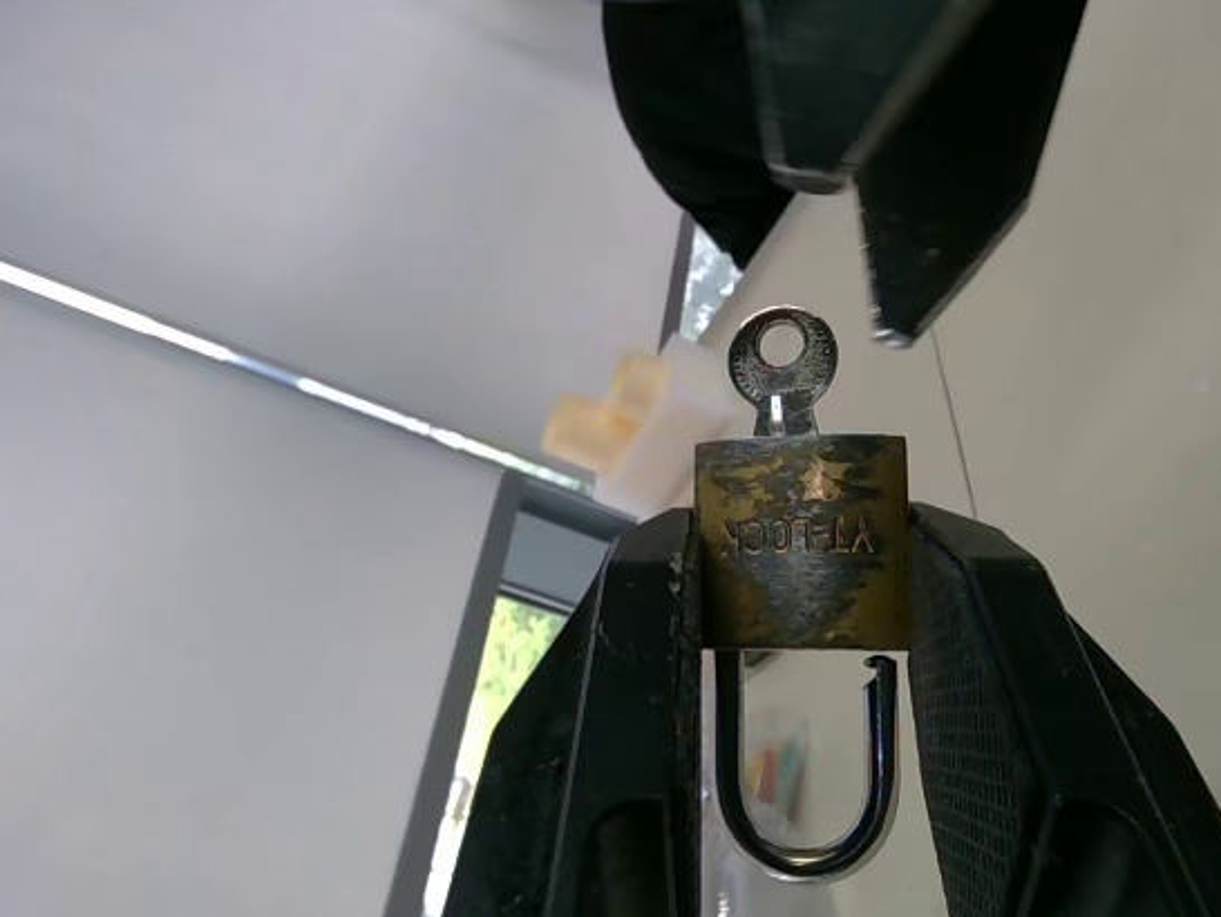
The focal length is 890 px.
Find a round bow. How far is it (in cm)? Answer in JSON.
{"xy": [783, 363], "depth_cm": 11.1}
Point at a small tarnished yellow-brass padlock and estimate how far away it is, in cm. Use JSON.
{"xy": [801, 540], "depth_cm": 9.4}
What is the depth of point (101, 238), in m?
0.897
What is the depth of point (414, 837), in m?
0.693
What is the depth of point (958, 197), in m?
0.099
